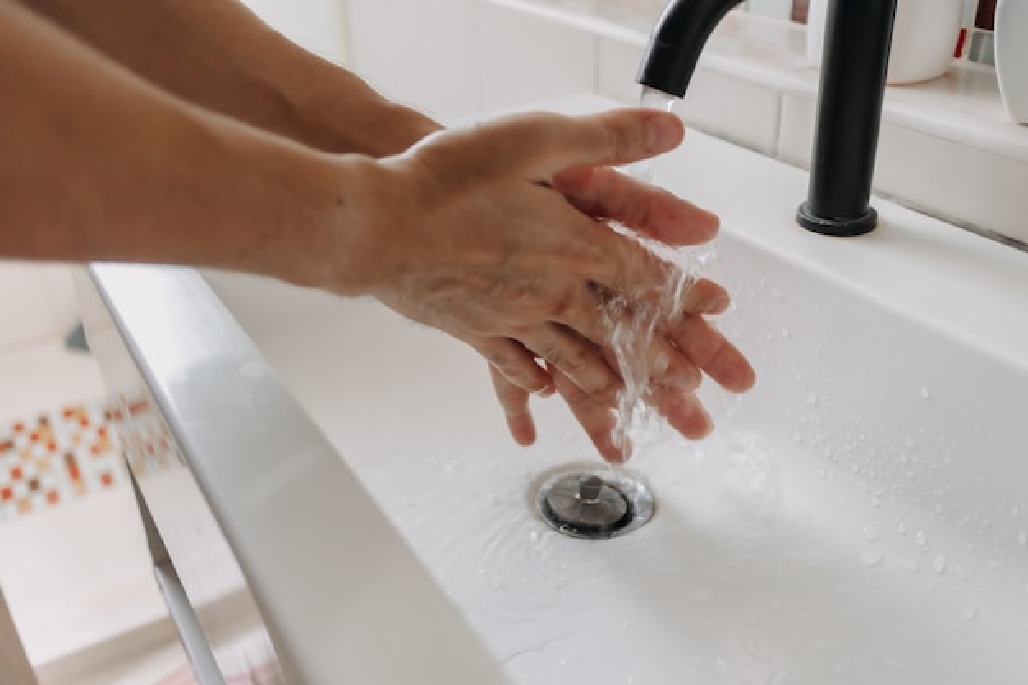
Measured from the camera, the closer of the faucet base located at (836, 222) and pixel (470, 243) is pixel (470, 243).
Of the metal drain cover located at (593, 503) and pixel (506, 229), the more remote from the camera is the metal drain cover located at (593, 503).
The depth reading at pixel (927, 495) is 84.6 cm.
